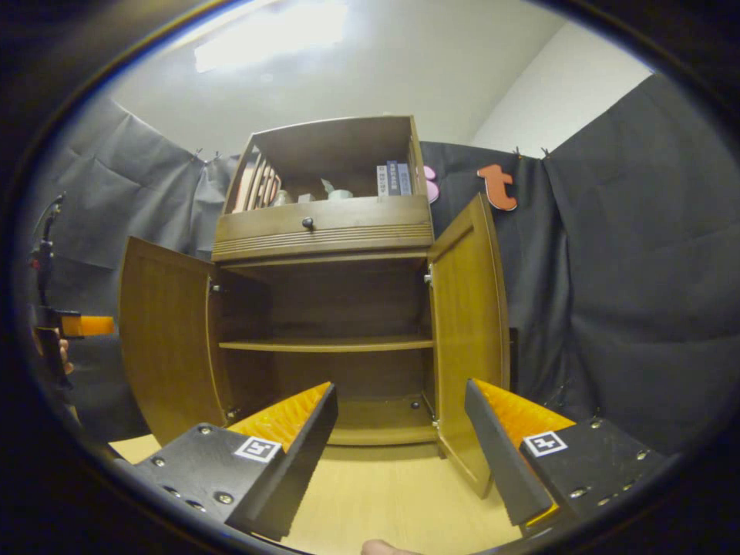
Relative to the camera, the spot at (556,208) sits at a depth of 87 cm.
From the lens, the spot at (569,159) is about 75 cm away.
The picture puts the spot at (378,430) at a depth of 50 cm.
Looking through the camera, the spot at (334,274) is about 79 cm away.
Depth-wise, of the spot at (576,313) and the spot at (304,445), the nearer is the spot at (304,445).
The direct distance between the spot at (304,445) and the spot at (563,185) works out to 132 cm.
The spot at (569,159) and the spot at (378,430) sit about 143 cm from each other.
